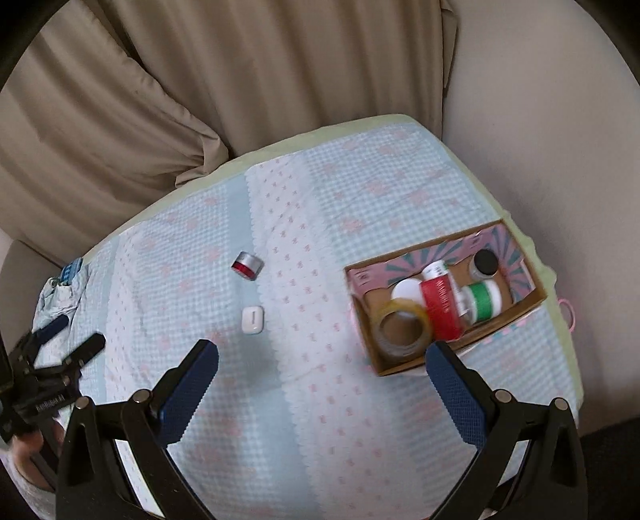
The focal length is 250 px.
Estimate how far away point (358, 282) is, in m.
0.391
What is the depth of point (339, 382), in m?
0.373
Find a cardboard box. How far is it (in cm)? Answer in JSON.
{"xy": [363, 275], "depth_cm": 37.9}
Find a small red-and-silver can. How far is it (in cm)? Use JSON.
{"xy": [247, 266], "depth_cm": 46.6}
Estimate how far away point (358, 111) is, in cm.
74.4
